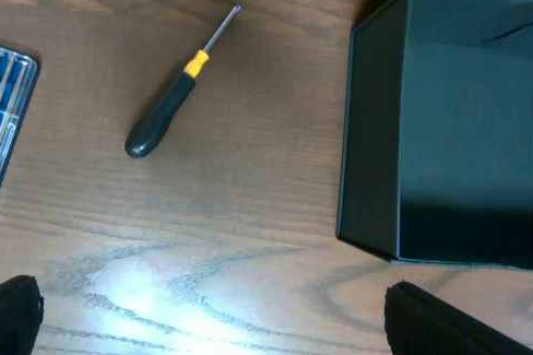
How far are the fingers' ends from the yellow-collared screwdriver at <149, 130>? Approximately 19.2 cm.
